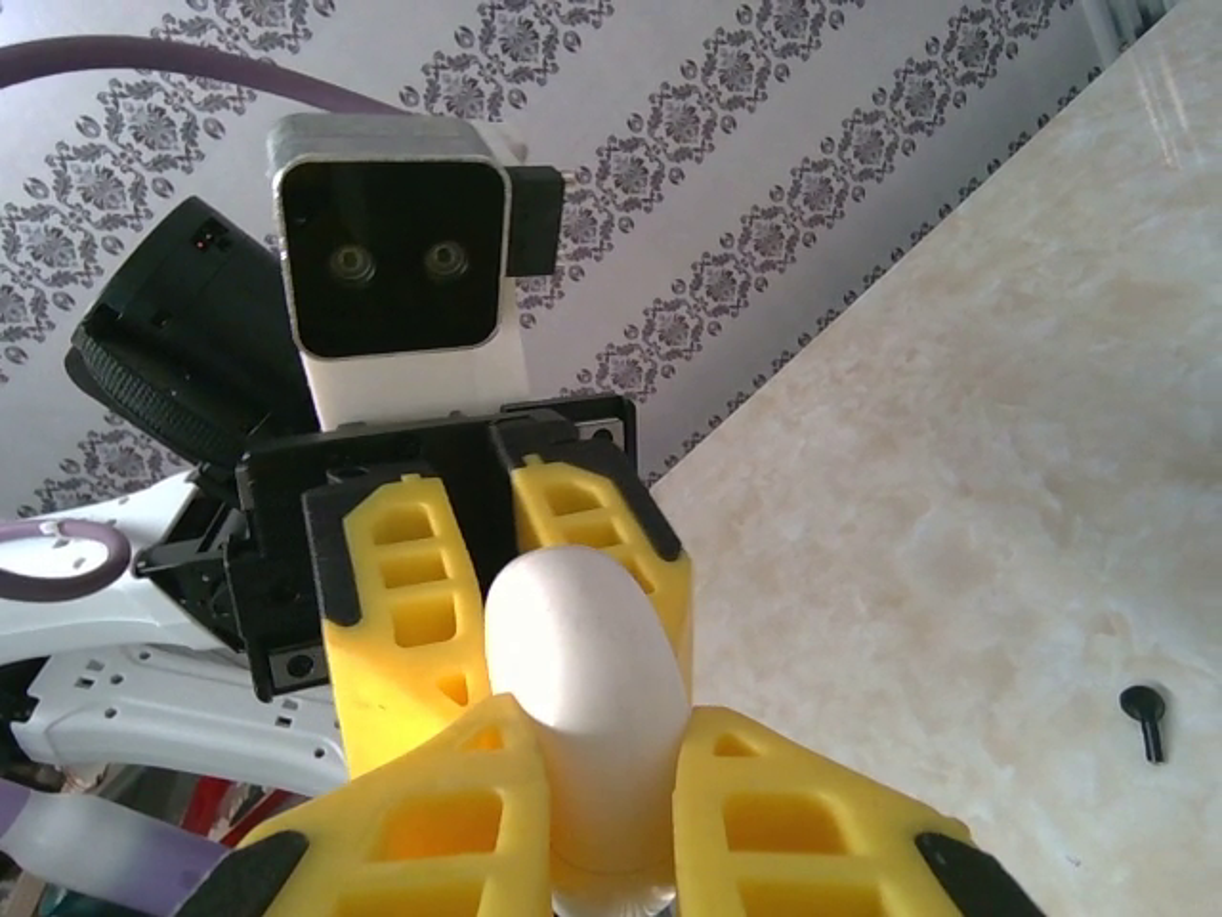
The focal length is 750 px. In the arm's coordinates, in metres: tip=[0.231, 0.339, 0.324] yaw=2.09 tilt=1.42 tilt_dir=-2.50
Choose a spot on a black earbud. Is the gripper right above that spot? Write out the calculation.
Black earbud: at (1146, 719)
Going straight down, the gripper lands at: (616, 750)
Offset right in the image ≈ 0.053 m
Offset up in the image ≈ 0.135 m
Image right, in the arm's axes = (cos(yaw), sin(yaw)) = (cos(2.09), sin(2.09)) = (-0.496, 0.868)
Image up, in the arm's axes = (-sin(yaw), cos(yaw)) = (-0.868, -0.496)
Move = offset right × image right + offset up × image up = 0.053 × (-0.496, 0.868) + 0.135 × (-0.868, -0.496) = (-0.143, -0.021) m
Goal = tip + move = (0.231, 0.339) + (-0.143, -0.021) = (0.088, 0.318) m
Length of the move = √((-0.143)² + (-0.021)²) = 0.145 m
Lined up (within 0.02 m)? 0.145 ≥ 0.02, so no
